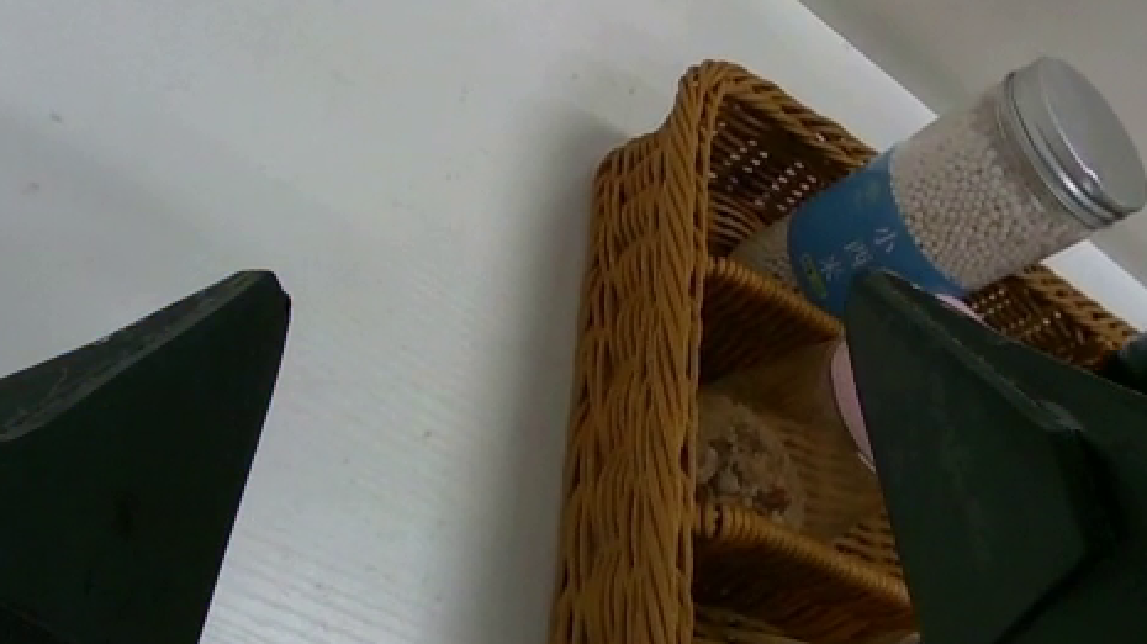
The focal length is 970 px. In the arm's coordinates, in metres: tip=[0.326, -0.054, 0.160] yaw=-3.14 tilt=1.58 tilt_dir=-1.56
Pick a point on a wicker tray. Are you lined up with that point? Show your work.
Wicker tray: at (677, 586)
Going straight down, the gripper lands at: (220, 554)
Error right in the image ≈ 0.096 m
Error up in the image ≈ -0.005 m
Image right, in the arm's axes = (cos(yaw), sin(yaw)) = (cos(-3.14), sin(-3.14)) = (-1.000, -0.002)
Image up, in the arm's axes = (-sin(yaw), cos(yaw)) = (0.002, -1.000)
Move = error right * image right + error up * image up = 0.096 * (-1.000, -0.002) + (-0.005) * (0.002, -1.000) = (-0.096, 0.005) m
New position = tip + move = (0.326, -0.054) + (-0.096, 0.005) = (0.230, -0.049) m
Distance to move = sqrt((-0.096)^2 + 0.005^2) = 0.096 m
Lined up (within 0.02 m)? 0.096 >= 0.02, so no
